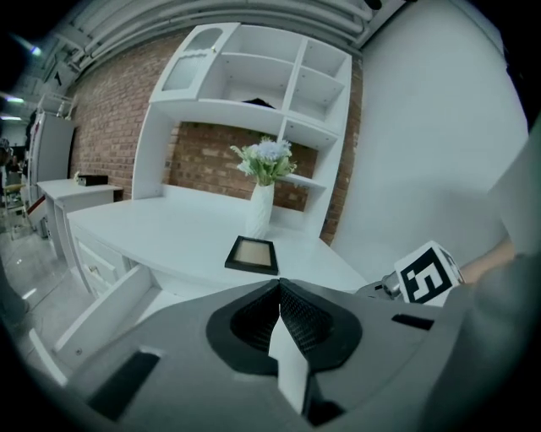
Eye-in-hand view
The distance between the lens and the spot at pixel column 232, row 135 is 70.8 centimeters.
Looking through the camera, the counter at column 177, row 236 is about 30.0 centimeters away.
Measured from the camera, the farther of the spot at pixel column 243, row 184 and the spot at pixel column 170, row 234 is the spot at pixel column 243, row 184.
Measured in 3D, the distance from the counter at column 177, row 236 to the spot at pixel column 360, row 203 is 93.1 centimeters.
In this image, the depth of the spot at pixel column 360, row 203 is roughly 72.3 centimeters.
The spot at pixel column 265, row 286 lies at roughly 9.0 centimeters from the camera.
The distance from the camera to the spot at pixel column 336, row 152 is 51.6 centimeters.
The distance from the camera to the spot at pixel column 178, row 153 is 69.8 centimeters.
